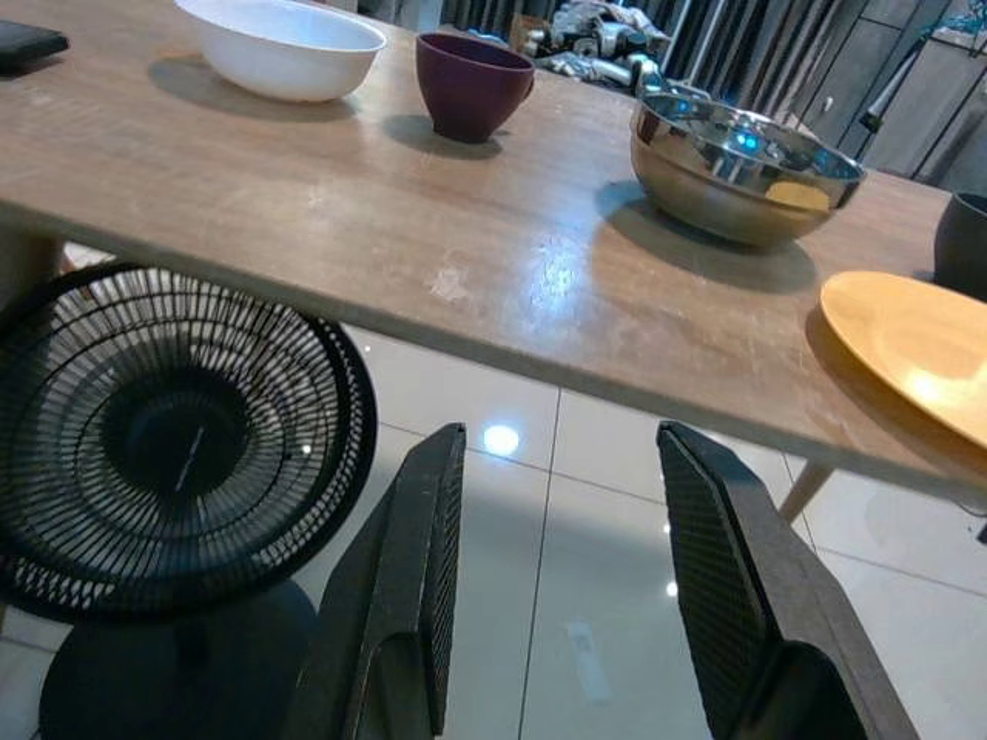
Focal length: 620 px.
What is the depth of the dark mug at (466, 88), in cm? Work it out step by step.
Physical size: about 8.2 cm
Opposite edges: (420, 88), (531, 88)
Size in pixels = 531 - 420 = 111 px
Distance = focal length * physical size / size in pixels = 620 * 8.2 / 111 = 45.8 cm
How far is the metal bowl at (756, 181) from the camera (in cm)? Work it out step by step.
Physical size: about 14.1 cm
Opposite edges: (633, 136), (835, 210)
Size in pixels = sqrt((835 - 633)^2 + (210 - 136)^2) = 215 px
Distance = focal length * physical size / size in pixels = 620 * 14.1 / 215 = 40.7 cm
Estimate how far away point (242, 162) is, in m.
0.36
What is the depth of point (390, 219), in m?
0.35
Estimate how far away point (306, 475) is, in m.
0.52
